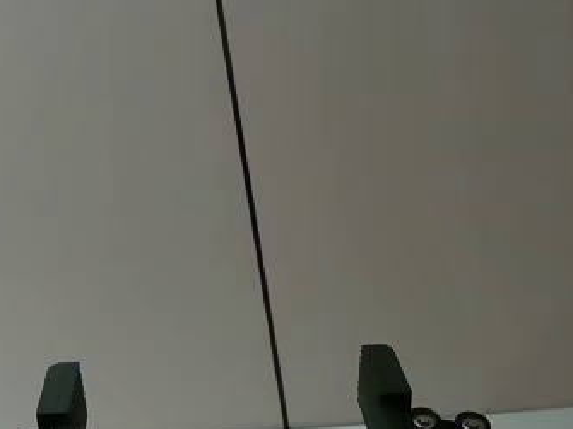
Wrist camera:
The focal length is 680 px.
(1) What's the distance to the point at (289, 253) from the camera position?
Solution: About 20.3 in.
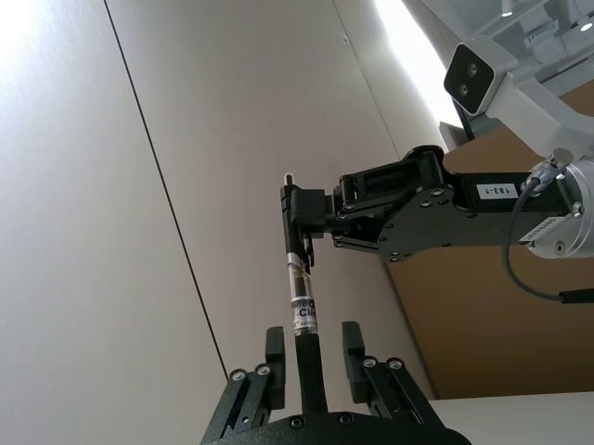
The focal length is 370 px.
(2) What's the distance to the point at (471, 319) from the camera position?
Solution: About 35.1 in.
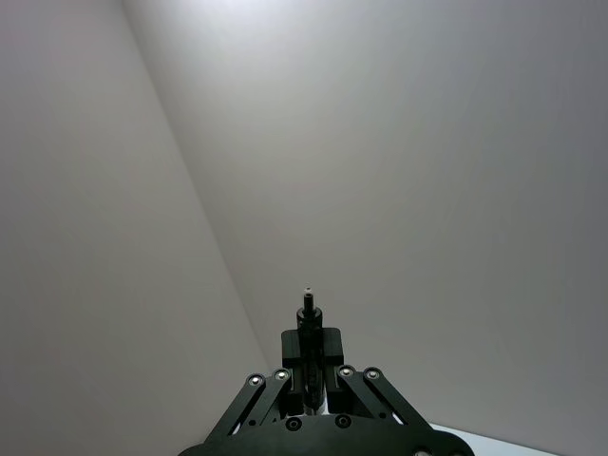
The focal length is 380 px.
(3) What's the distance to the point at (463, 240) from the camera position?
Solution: About 20.6 in.
